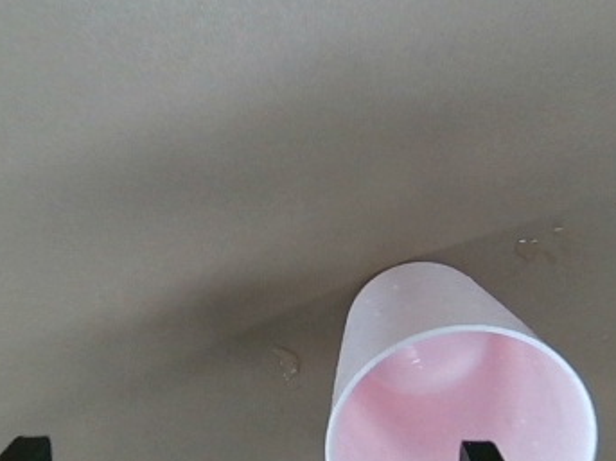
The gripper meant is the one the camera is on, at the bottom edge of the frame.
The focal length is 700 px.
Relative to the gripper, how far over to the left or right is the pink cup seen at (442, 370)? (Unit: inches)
right 2.6 inches
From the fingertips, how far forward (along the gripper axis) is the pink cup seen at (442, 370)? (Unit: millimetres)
106 millimetres
